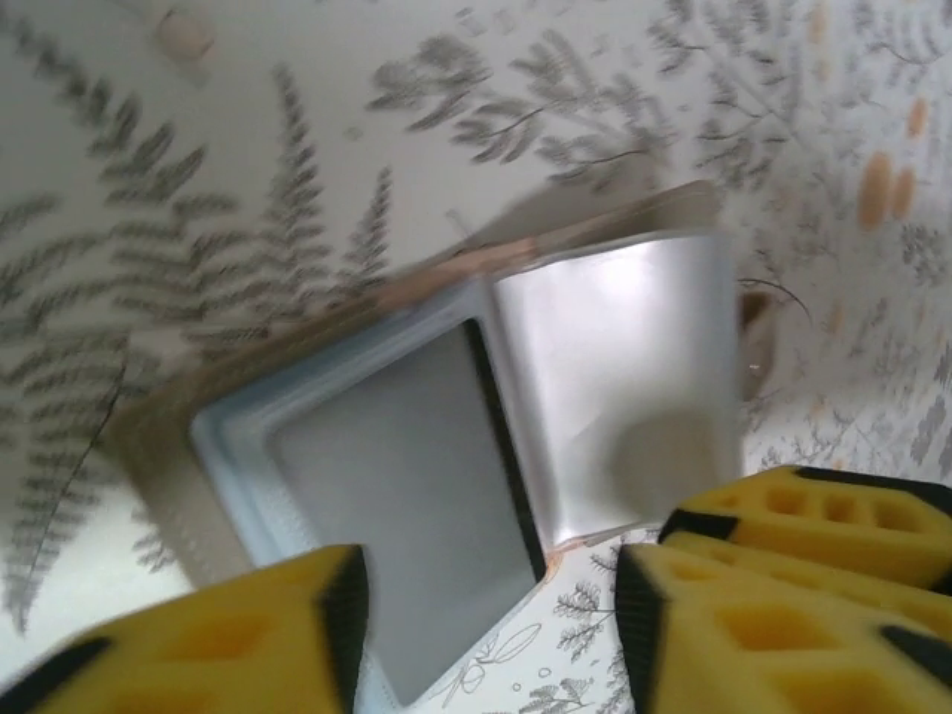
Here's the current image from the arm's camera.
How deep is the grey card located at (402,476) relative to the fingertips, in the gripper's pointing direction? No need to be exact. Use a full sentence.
For the fingertips to be even with the grey card located at (402,476), the arm must advance 38 millimetres.
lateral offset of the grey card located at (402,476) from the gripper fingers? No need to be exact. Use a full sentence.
The horizontal offset in the image from the tool tip to the grey card located at (402,476) is 20 millimetres left.
